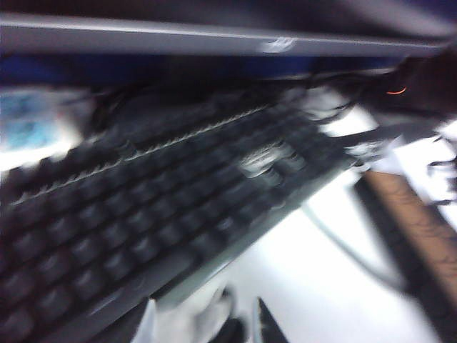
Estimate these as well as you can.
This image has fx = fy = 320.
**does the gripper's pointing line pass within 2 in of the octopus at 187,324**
no

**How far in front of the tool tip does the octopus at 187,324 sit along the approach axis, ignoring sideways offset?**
I'd say 7.7 cm.

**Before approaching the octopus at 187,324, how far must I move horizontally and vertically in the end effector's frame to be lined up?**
Shift 2.3 cm left and 11.6 cm down.

